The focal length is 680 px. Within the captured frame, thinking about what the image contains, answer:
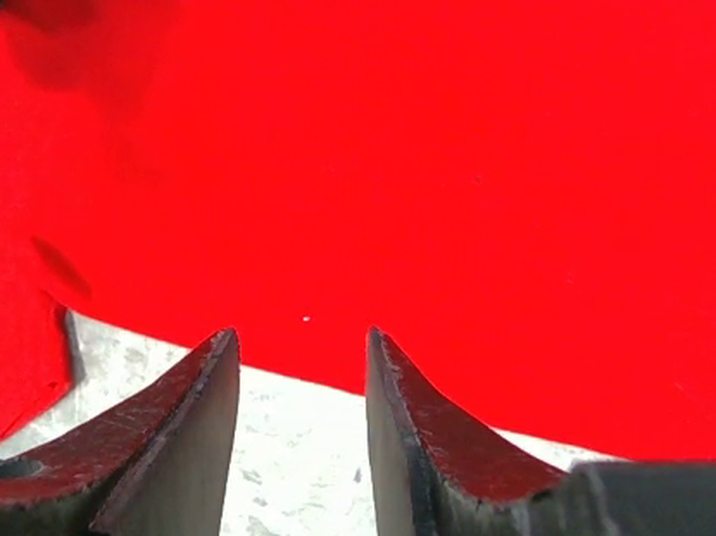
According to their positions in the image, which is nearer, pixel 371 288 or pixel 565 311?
pixel 565 311

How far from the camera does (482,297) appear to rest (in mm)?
249

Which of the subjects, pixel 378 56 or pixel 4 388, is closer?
pixel 378 56

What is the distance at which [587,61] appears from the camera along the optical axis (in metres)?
0.218

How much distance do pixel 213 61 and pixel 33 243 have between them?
6.93 inches

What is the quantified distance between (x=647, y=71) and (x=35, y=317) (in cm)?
36.3

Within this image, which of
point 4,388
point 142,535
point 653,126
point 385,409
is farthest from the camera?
point 4,388

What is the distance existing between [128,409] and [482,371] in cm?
17.5

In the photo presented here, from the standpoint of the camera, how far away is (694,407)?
0.214 m

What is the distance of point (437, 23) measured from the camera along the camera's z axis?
0.805 ft

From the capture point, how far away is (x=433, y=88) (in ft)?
0.819

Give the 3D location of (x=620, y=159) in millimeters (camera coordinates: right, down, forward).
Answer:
(82, -34, 217)

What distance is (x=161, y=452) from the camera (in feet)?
0.276

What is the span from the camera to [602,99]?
217 mm

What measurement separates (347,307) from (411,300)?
1.22 inches

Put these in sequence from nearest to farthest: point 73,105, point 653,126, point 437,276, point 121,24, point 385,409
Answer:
point 385,409, point 653,126, point 437,276, point 121,24, point 73,105

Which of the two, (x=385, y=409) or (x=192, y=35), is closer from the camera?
(x=385, y=409)

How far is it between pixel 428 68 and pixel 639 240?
0.314 feet

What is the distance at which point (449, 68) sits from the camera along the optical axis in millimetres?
245

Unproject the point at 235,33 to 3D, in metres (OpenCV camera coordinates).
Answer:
(-0.055, -0.105, 0.300)

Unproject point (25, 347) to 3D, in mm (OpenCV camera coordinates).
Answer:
(-214, 51, 424)

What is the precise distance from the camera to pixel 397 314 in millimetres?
271

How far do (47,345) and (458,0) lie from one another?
314 millimetres
